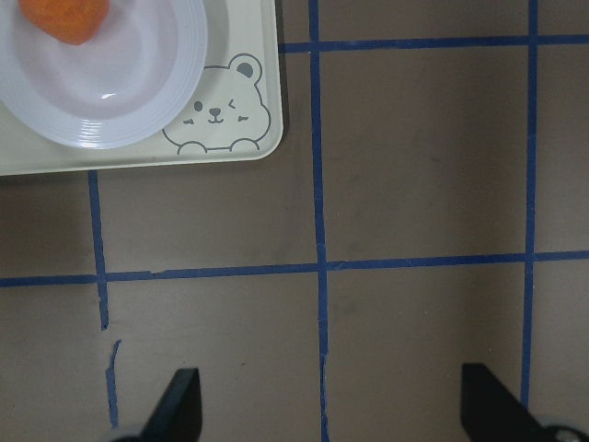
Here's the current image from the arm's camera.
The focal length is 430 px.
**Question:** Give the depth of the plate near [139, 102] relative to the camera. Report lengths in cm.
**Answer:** 44.5 centimetres

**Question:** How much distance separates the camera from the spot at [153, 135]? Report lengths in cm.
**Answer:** 45.0 centimetres

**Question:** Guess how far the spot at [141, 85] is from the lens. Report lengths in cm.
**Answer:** 44.3 centimetres

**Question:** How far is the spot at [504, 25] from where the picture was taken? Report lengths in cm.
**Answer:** 45.3 centimetres

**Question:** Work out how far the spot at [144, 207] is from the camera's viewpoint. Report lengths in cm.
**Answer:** 45.7 centimetres

